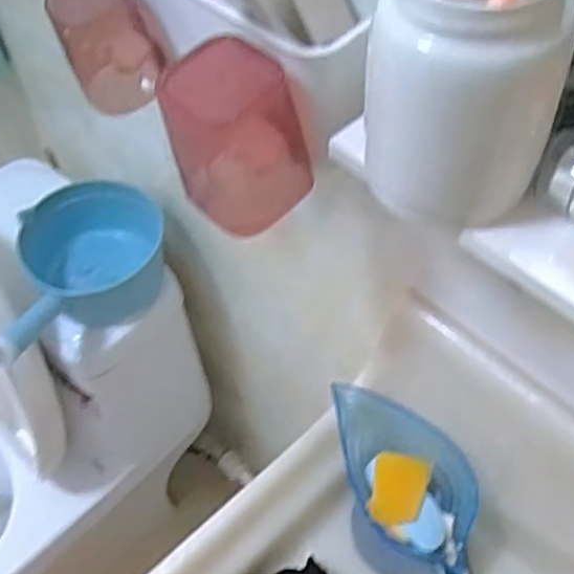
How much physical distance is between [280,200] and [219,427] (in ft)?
3.119

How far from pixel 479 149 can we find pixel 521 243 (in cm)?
6.1

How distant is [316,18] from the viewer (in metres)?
0.443

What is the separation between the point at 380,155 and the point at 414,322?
254 millimetres

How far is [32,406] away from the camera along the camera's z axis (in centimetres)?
88.7

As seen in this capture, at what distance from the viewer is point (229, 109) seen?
38.4 cm

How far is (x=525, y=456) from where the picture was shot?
563mm

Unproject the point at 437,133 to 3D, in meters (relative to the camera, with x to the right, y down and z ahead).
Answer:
(0.069, -0.070, 0.338)

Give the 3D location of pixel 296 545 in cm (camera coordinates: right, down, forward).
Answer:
(0.8, 21.2, 60.8)

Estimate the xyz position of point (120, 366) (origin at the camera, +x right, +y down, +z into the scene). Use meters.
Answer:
(-0.213, 0.101, 0.942)

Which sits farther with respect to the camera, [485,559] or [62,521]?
[62,521]

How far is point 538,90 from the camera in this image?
317 millimetres

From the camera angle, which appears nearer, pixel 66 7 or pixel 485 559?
pixel 66 7

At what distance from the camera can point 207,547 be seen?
1.890 feet

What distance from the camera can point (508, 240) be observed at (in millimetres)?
368

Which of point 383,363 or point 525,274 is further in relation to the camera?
point 383,363

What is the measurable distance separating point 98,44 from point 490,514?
46.9cm

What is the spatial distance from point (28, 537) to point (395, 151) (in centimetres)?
95.0

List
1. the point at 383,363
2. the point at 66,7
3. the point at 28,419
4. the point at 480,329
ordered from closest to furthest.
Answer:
the point at 66,7 < the point at 480,329 < the point at 383,363 < the point at 28,419

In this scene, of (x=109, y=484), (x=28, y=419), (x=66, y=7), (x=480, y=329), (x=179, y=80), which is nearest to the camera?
(x=179, y=80)

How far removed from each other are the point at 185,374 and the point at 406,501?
52.3 centimetres

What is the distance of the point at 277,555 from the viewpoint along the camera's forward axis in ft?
1.973

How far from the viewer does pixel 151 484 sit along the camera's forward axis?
4.533ft
